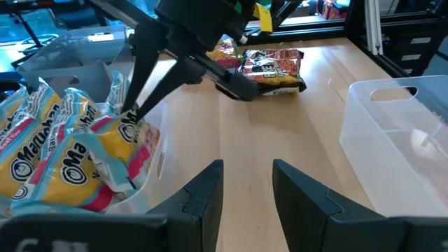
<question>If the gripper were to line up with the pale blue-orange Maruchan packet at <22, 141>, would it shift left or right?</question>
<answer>left</answer>
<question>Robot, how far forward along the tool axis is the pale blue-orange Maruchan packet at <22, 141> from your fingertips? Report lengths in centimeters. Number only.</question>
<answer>8.4</answer>
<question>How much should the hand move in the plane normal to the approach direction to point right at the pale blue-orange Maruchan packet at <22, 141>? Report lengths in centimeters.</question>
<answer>left by 18.8 and down by 2.2</answer>
